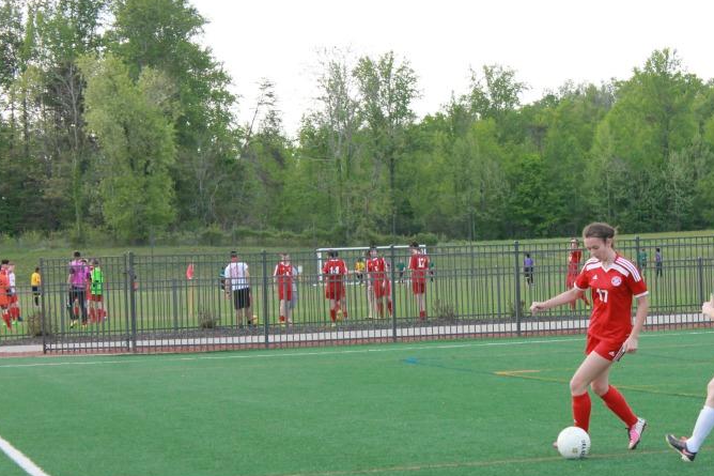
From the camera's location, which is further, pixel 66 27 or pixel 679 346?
pixel 66 27

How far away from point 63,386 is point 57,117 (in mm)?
62858

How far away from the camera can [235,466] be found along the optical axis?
28.9 ft

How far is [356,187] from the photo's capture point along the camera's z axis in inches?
2771

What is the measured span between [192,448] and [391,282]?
1362 cm

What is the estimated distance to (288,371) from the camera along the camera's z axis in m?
16.9

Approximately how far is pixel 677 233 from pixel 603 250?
210 ft

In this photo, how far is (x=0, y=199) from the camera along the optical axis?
80748mm

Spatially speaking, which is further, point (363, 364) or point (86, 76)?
point (86, 76)

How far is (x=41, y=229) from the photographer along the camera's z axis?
3186 inches

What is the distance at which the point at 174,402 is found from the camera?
13.3 meters

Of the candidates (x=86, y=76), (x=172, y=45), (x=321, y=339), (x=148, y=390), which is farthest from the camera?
(x=172, y=45)

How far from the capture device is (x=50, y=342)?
2420 centimetres

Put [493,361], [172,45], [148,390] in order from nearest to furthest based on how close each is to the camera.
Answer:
[148,390] < [493,361] < [172,45]

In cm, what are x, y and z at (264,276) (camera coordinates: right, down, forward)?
(-183, 76, 2284)

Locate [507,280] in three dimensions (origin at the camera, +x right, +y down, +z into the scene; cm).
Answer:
(357, 102, 2713)

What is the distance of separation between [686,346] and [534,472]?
11.8m

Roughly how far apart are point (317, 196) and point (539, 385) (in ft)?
209

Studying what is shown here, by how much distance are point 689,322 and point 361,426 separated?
15.6 metres

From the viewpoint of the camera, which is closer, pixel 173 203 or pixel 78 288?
pixel 78 288

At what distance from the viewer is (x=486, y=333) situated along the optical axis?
23742 mm

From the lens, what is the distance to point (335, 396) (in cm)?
1343

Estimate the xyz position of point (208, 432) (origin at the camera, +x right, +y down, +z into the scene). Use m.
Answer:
(-1.37, 1.81, 10.72)
